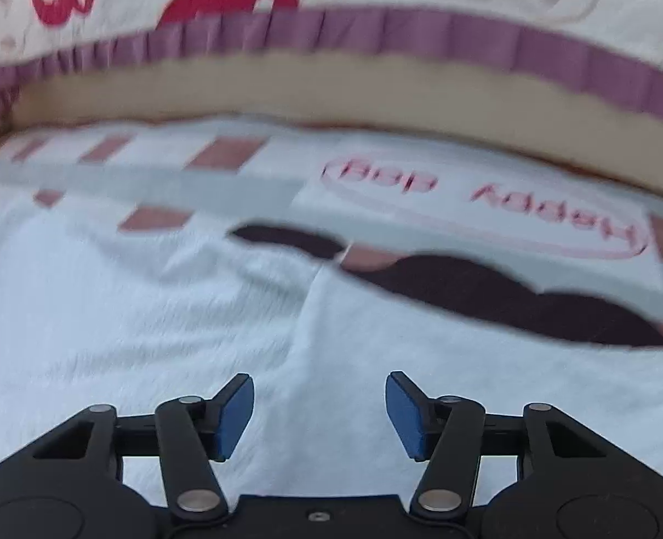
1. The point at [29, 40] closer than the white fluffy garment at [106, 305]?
No
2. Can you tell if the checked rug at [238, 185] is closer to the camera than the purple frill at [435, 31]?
No
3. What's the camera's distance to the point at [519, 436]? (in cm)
7.8 cm
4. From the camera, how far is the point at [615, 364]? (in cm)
18.7 cm
